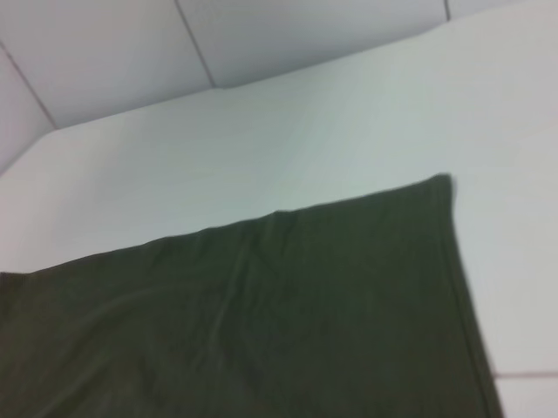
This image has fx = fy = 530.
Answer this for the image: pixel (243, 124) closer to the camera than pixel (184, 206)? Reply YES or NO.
NO
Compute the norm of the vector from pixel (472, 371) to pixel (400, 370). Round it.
0.04m
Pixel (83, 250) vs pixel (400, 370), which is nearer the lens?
pixel (400, 370)
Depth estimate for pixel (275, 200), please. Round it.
0.57m
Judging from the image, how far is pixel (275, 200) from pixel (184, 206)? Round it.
0.12m
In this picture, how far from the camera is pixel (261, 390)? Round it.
0.38m
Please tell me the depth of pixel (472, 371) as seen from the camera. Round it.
0.34m
